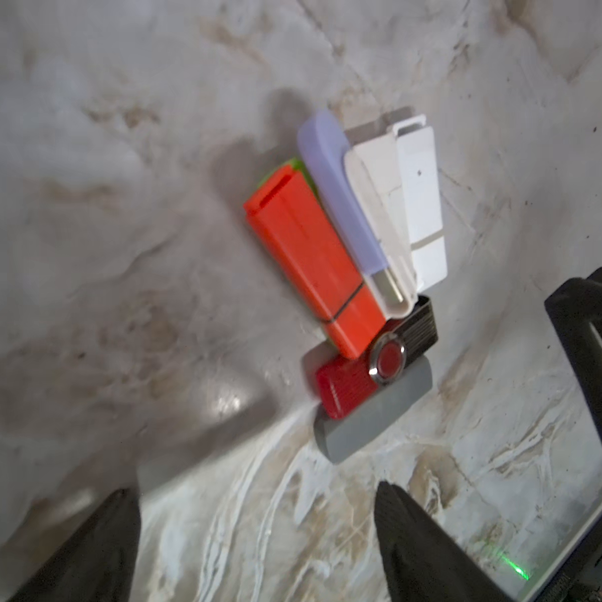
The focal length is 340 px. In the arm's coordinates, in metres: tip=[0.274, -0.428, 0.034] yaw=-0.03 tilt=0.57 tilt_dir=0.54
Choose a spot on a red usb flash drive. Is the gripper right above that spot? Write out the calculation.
Red usb flash drive: pixel (349, 379)
Where the gripper would land: (240, 473)
Error right in the image ≈ 0.035 m
Error up in the image ≈ 0.025 m
Image right, in the arm's axes = (cos(yaw), sin(yaw)) = (cos(-0.03), sin(-0.03)) = (1.000, -0.030)
Image up, in the arm's axes = (-sin(yaw), cos(yaw)) = (0.030, 1.000)
Move = error right · image right + error up · image up = 0.035 · (1.000, -0.030) + 0.025 · (0.030, 1.000) = (0.036, 0.024) m
Goal = tip + move = (0.274, -0.428) + (0.036, 0.024) = (0.310, -0.404) m
Length of the move = √(0.036² + 0.024²) = 0.043 m
Lined up (within 0.02 m)? 0.043 ≥ 0.02, so no
